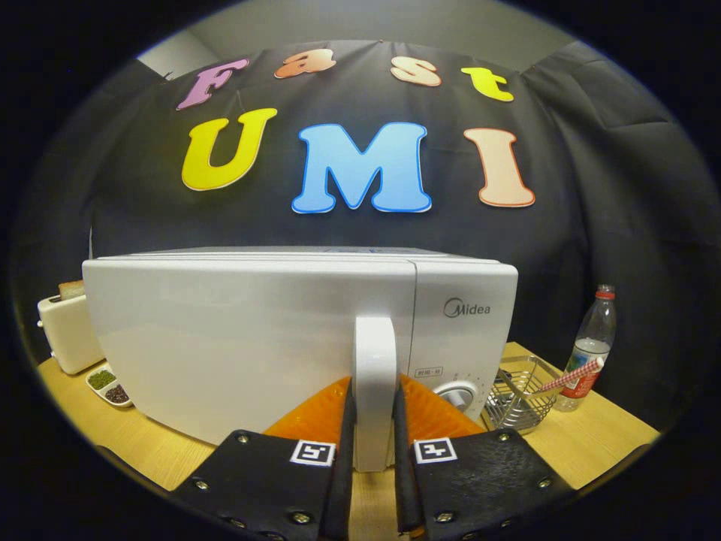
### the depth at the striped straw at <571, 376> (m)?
Somewhere near 0.157 metres.

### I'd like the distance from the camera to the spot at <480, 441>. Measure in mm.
Roughly 58 millimetres.

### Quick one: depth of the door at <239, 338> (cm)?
About 13.0 centimetres.

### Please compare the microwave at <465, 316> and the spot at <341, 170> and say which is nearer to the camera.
The microwave at <465, 316>, it seems.

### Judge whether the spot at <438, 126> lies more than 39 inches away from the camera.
no

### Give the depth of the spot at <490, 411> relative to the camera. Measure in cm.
The depth is 22.9 centimetres.

